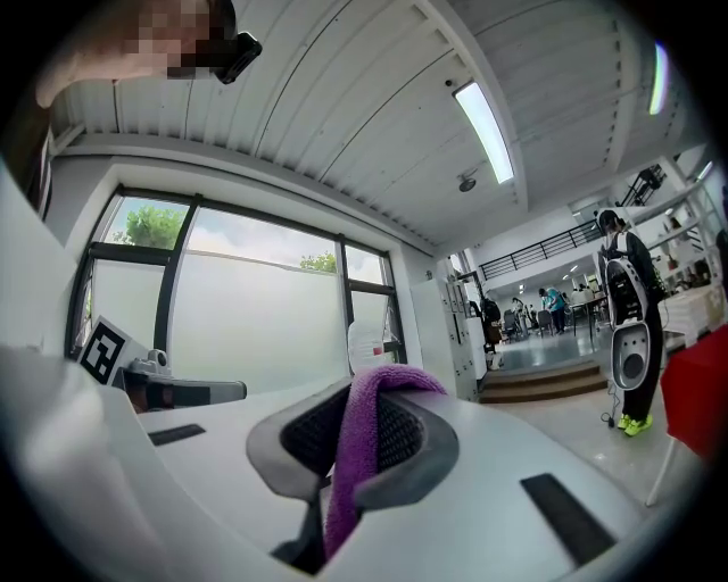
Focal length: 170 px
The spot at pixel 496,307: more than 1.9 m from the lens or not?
yep
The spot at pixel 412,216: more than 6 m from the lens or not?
nope
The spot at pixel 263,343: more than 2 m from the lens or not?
nope
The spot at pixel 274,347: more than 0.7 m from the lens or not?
yep
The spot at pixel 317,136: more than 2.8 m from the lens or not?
nope
